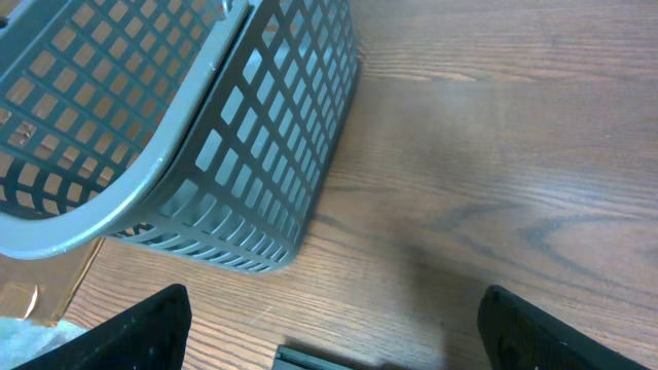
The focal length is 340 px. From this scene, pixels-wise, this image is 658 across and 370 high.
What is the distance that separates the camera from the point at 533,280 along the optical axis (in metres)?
0.333

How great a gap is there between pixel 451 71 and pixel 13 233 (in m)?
0.493

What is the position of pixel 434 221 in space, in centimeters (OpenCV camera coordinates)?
(12.0, 4.2, 38.9)

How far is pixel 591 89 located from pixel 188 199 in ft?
1.541

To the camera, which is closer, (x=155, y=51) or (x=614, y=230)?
(x=614, y=230)

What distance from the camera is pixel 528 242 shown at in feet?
1.148

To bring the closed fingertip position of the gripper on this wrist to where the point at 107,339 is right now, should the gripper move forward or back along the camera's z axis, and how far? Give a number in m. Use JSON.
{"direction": "back", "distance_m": 0.029}

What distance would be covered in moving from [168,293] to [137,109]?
1.352 ft

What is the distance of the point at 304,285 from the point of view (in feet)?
1.312

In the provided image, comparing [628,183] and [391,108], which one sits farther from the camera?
[391,108]

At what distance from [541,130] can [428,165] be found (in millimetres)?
140

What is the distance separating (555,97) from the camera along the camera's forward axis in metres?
0.413

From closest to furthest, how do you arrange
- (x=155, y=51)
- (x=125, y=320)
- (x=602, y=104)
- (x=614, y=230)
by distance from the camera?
(x=125, y=320) → (x=614, y=230) → (x=602, y=104) → (x=155, y=51)

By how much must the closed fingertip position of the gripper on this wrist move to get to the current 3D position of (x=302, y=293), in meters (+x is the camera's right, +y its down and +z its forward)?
(-0.033, 0.095, 0.301)

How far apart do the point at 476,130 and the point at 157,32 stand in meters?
0.436

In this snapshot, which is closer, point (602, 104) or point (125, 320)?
point (125, 320)

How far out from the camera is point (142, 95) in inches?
16.92

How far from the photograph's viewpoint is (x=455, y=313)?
13.37 inches

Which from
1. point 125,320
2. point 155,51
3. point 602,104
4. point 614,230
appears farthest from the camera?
point 155,51

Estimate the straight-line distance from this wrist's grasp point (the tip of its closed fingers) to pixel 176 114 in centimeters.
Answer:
12.7

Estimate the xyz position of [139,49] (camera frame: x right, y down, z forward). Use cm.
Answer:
(-24.2, -17.1, 41.8)

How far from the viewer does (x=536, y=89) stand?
42.5cm

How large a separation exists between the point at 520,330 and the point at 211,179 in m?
0.187

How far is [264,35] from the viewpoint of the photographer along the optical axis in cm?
24.5

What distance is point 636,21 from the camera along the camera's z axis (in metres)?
0.427

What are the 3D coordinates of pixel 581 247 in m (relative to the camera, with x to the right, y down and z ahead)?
(0.252, 0.062, 0.333)

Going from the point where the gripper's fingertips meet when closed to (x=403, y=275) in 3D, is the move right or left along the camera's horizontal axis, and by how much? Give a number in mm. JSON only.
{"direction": "right", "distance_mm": 81}
